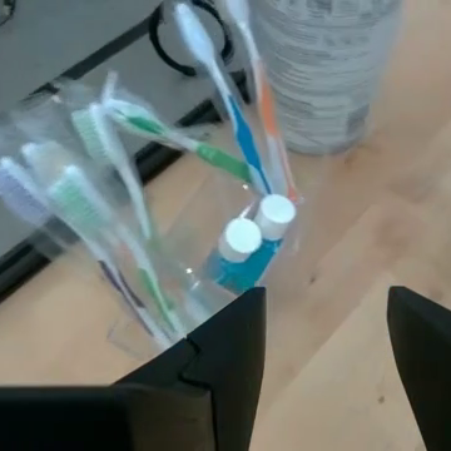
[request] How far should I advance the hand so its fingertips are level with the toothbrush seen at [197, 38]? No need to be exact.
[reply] roughly 6 inches
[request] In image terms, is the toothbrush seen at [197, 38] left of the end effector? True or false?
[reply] true
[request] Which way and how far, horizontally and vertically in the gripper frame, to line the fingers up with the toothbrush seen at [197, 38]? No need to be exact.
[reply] left: 2 inches, up: 3 inches
